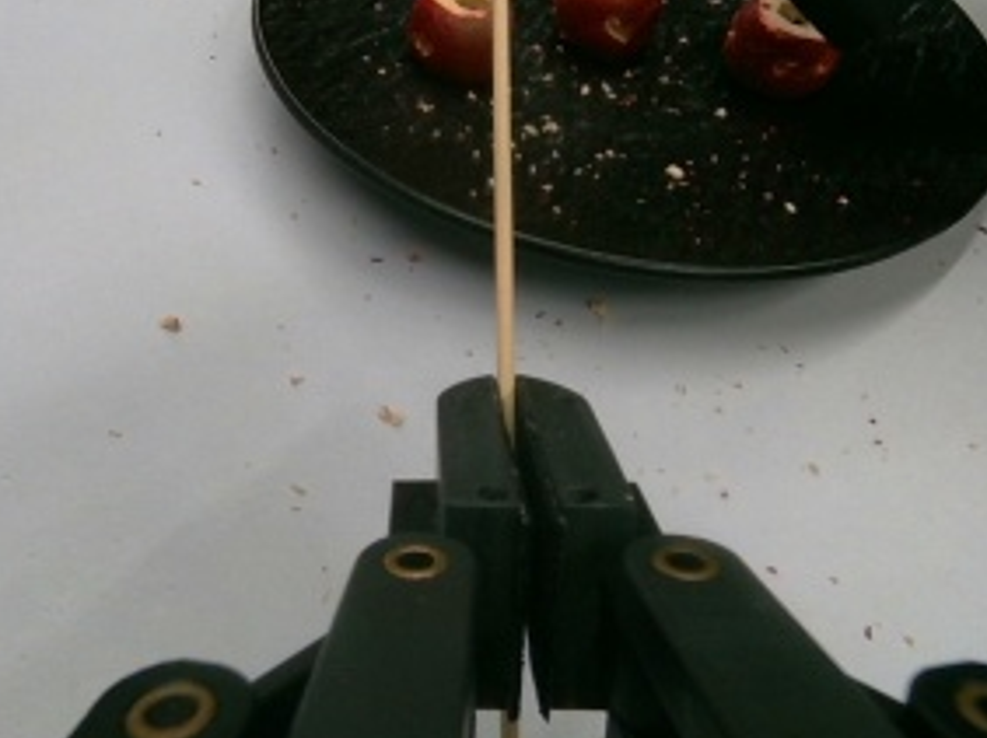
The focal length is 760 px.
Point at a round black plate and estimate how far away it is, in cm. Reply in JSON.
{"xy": [820, 180], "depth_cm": 19.1}
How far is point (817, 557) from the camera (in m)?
0.15
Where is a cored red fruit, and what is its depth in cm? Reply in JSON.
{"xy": [603, 36], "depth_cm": 21.5}
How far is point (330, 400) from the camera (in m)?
0.16
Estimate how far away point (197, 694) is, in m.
0.06
